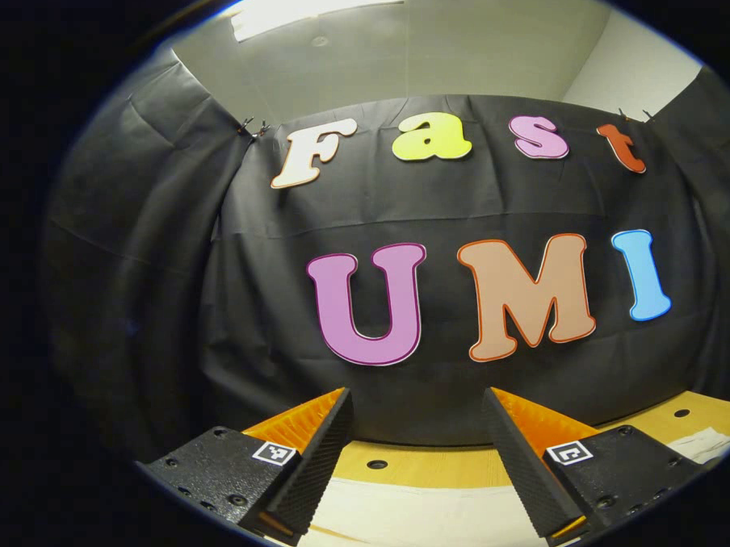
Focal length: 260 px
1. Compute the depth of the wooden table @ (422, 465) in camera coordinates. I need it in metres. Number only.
0.454
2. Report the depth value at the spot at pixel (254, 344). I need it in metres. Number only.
0.659
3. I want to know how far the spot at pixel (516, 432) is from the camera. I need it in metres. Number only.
0.078
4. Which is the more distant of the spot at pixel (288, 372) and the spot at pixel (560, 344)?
spot at pixel (288, 372)
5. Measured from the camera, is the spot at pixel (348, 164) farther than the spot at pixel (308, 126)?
No
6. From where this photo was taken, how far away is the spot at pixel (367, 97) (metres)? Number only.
1.392
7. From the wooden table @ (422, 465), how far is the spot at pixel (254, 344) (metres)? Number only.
0.567
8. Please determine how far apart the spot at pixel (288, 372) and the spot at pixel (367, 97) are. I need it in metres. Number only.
1.831
